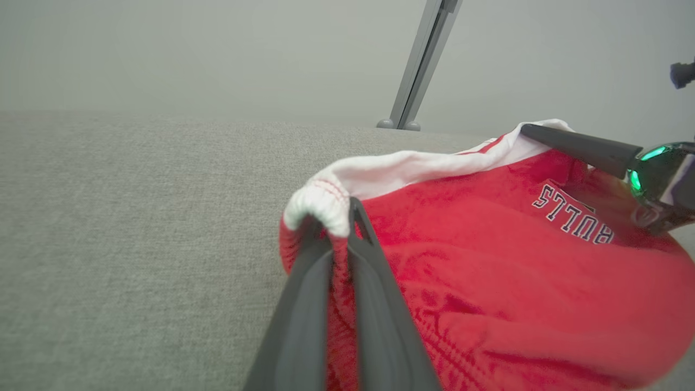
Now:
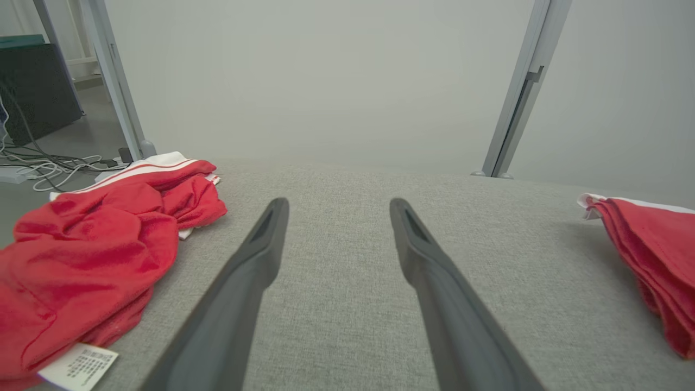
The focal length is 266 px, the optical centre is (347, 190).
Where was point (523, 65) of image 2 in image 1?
out of view
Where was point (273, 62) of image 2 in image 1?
out of view
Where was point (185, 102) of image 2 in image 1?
out of view
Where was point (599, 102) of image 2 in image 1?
[507, 44]
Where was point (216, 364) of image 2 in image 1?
on the gripper
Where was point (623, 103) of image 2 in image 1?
[529, 48]
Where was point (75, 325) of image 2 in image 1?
out of view
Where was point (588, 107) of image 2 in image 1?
[497, 50]
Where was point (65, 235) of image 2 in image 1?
out of view
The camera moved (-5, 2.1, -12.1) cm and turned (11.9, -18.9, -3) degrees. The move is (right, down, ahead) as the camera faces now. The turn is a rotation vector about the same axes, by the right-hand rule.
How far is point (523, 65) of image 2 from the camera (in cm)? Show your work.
Match in image 1: out of view, so can't triangulate
Depth ≈ 56.2 cm
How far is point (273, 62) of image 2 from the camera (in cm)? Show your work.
Match in image 1: out of view, so can't triangulate
Depth ≈ 62.2 cm
